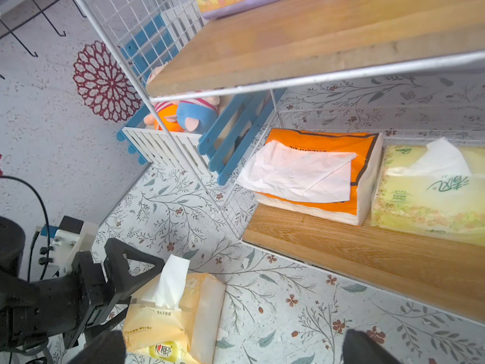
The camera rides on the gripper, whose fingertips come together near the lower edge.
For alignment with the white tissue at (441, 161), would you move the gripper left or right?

Right, as far as I can tell.

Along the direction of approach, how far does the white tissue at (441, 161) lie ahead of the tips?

Approx. 18.0 centimetres.

